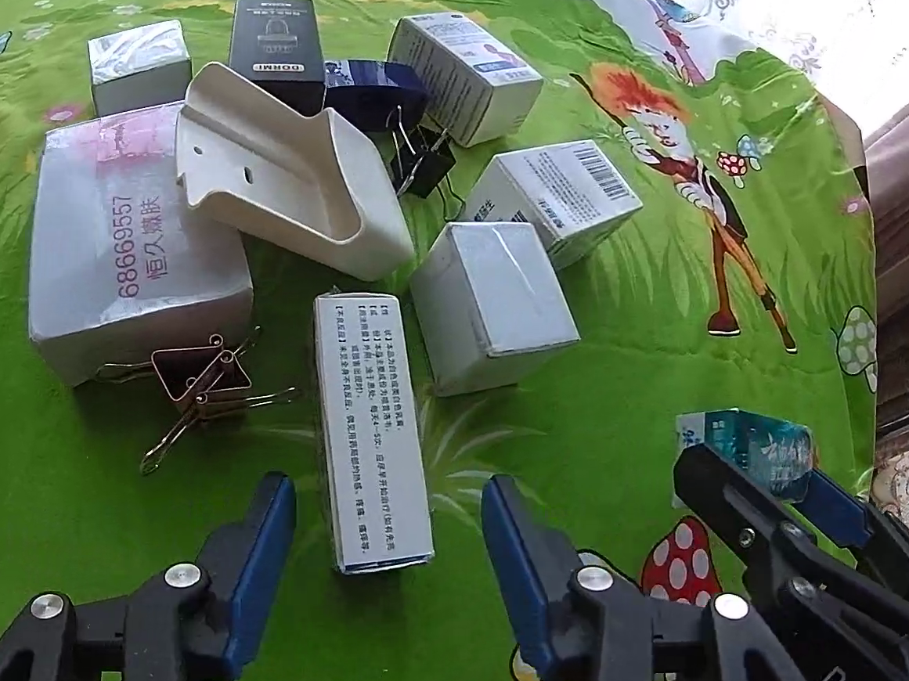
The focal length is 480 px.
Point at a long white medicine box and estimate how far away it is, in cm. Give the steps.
Position in the image: (372, 431)
Edges: (355, 293), (386, 570)
Size in the image = √((386 − 355)² + (570 − 293)²) = 279 px
True size ≈ 7.3 cm
Distance = focal length × true size / size in the image = 480 × 7.3 / 279 = 12.6 cm
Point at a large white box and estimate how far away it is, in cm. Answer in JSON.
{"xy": [133, 239], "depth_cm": 12.0}
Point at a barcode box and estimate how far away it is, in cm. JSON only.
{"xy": [560, 200], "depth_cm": 15.9}
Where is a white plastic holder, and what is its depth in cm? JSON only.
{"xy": [290, 177], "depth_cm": 15.9}
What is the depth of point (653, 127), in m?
0.296
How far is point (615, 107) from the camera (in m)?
0.290
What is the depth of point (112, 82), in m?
0.145
